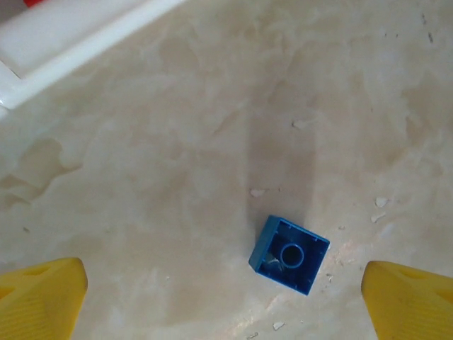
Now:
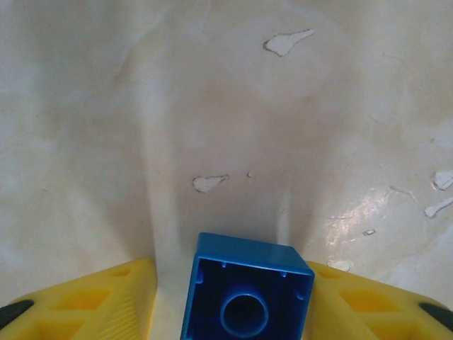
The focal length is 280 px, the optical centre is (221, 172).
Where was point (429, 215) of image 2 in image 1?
[373, 221]
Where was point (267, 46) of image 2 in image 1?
[293, 124]
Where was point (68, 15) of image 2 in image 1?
[195, 97]
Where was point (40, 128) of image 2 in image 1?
[171, 153]
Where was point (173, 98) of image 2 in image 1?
[244, 145]
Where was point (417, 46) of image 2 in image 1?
[367, 133]
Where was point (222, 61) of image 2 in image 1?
[271, 129]
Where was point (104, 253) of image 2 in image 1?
[196, 226]
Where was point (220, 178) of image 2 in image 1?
[264, 190]
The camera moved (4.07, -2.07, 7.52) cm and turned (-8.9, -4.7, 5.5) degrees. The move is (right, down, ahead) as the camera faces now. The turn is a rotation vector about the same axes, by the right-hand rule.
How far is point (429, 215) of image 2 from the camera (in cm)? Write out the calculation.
In image 1: (373, 221)
Lens distortion: small
With the camera's turn undone = (373, 221) rotated by (8.9, 4.7, -5.5) degrees = (404, 162)
Disparity in y = 162 - 215 = -53 px
Pixels from centre = 162 - 172 = -10 px
Depth = (focal length × move down - pixels from centre × move ahead) / disparity = (280 × (-2.07) - (-10) × 7.52) / (-53) = (-579.6 - (-75.2)) / (-53) = -504.4 / (-53) = 9.5 cm
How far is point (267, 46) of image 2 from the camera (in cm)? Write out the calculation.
In image 1: (293, 124)
Lens distortion: small
With the camera's turn undone = (293, 124) rotated by (8.9, 4.7, -5.5) degrees = (314, 67)
Disparity in x = 314 - 267 = 47 px
Pixels from centre = 314 - 221 = 93 px
Depth = (focal length × move right - pixels from centre × move ahead) / disparity = (280 × 4.07 - 93 × 7.52) / 47 = (1139.6 - 699.36) / 47 = 440.24 / 47 = 9.4 cm
